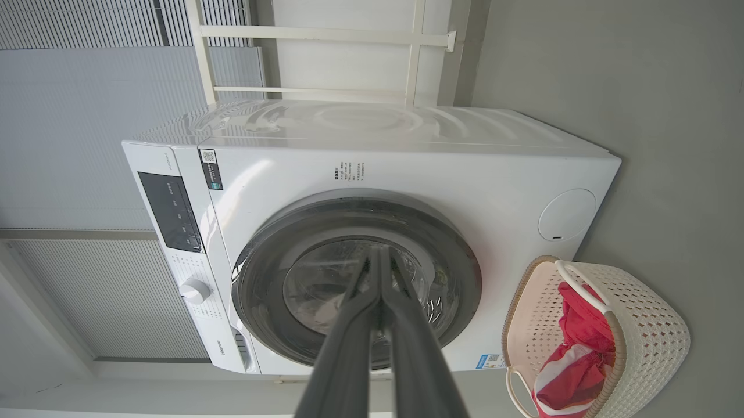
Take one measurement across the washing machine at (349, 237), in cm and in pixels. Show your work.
True size: about 75.1 cm
Edge pixels: (158, 237), (583, 237)
Size in pixels = 583 - 158 = 425 px
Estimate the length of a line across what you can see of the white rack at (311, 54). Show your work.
True size: about 74.1 cm
Edge pixels: (196, 54), (419, 54)
Size in pixels = 419 - 196 = 223 px
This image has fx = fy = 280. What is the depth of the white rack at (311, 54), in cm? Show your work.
Distance from the camera = focal length * true size / size in pixels = 280 * 74.1 / 223 = 93.0 cm
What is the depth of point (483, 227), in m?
0.475
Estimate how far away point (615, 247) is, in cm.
44.8
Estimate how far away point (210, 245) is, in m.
0.493
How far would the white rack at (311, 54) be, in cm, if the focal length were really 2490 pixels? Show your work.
Distance from the camera = focal length * true size / size in pixels = 2490 * 74.1 / 223 = 827.4 cm
